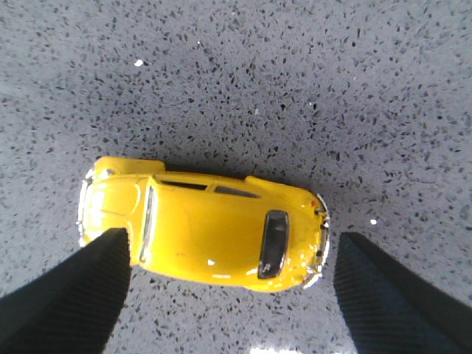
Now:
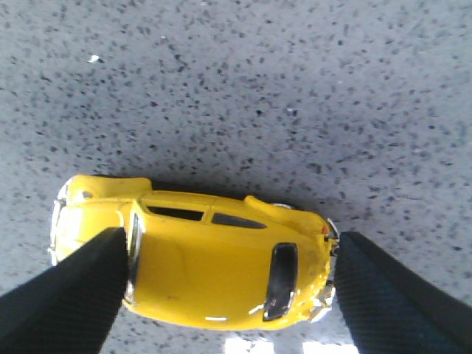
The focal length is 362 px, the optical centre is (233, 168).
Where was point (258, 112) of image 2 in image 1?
[282, 106]
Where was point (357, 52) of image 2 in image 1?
[369, 52]
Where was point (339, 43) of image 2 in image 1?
[353, 44]
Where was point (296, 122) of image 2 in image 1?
[316, 114]
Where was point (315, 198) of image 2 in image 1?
[335, 182]
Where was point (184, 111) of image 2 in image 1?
[217, 106]
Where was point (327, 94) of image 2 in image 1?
[344, 89]
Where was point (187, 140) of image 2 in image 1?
[220, 131]
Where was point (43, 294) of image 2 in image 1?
on the gripper
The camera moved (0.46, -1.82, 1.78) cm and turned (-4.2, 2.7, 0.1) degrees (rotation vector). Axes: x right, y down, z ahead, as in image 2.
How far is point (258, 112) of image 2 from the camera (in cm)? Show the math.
Same point in image 1: (282, 106)
Lens distortion: small
Corrected for the turn = (282, 106) rotated by (4.2, -2.7, -0.1) degrees = (265, 79)
Disparity in y = 79 − 112 = -33 px
Pixels from centre = 79 − 168 = -89 px
Depth = (focal length × move down − pixels from centre × move ahead) ÷ disparity = (362 × (-1.82) − (-89) × 1.78) ÷ (-33) = (-658.84 − (-158.42)) ÷ (-33) = -500.42 ÷ (-33) = 15.2 cm
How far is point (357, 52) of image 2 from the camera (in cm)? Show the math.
Same point in image 1: (369, 52)
Lens distortion: small
Corrected for the turn = (369, 52) rotated by (4.2, -2.7, -0.1) degrees = (353, 24)
Disparity in y = 24 − 52 = -28 px
Pixels from centre = 24 − 168 = -144 px
Depth = (focal length × move down − pixels from centre × move ahead) ÷ disparity = (362 × (-1.82) − (-144) × 1.78) ÷ (-28) = (-658.84 − (-256.32)) ÷ (-28) = -402.52 ÷ (-28) = 14.4 cm
